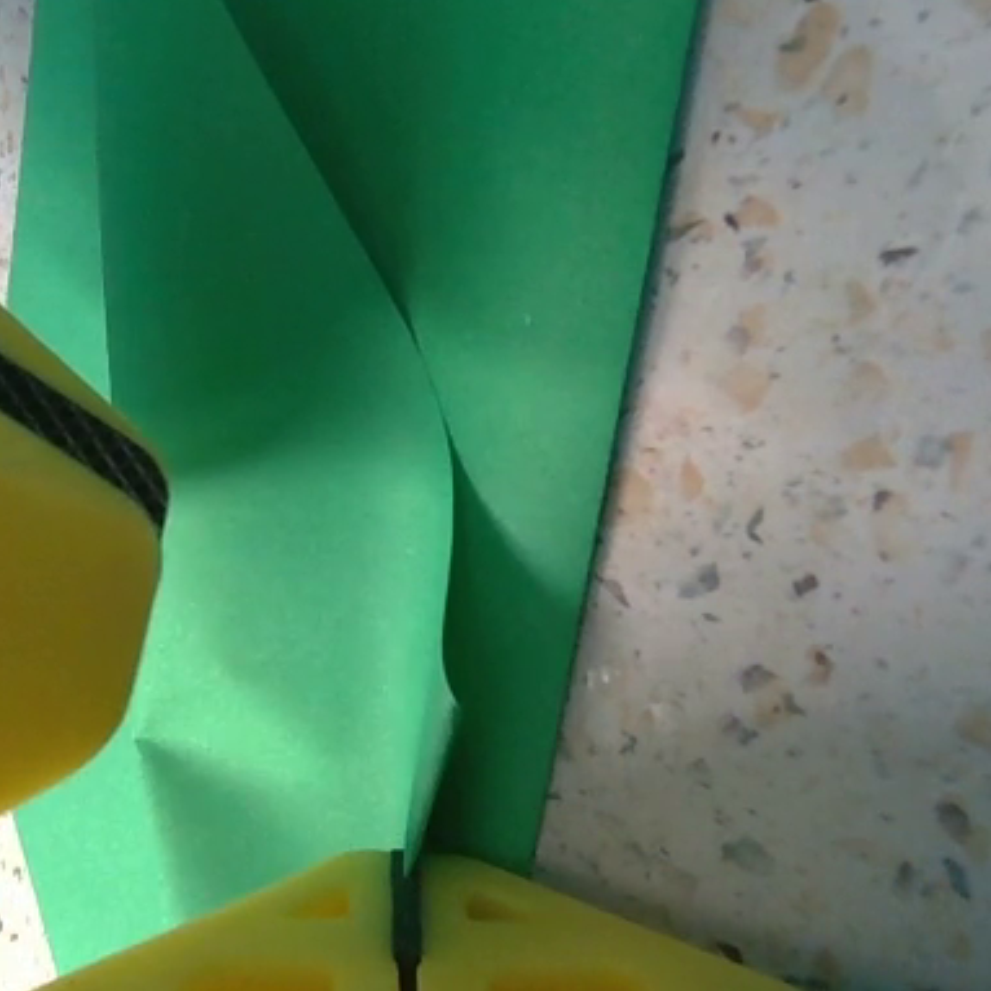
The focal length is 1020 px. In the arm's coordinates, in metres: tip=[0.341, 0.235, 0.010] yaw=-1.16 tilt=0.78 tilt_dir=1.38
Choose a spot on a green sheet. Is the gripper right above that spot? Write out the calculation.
Green sheet: at (433, 151)
Going straight down, the gripper lands at: (433, 894)
Error right in the picture ≈ 0.003 m
Error up in the picture ≈ 0.067 m
Picture right, in the arm's axes = (cos(yaw), sin(yaw)) = (cos(-1.16), sin(-1.16)) = (0.399, -0.917)
Picture up, in the arm's axes = (-sin(yaw), cos(yaw)) = (0.917, 0.399)
Move = error right × picture right + error up × picture up = 0.003 × (0.399, -0.917) + 0.067 × (0.917, 0.399) = (0.063, 0.024) m
Target = tip + move = (0.341, 0.235) + (0.063, 0.024) = (0.404, 0.259) m
Distance to move = √(0.063² + 0.024²) = 0.067 m
Lined up (within 0.02 m)? 0.067 ≥ 0.02, so no
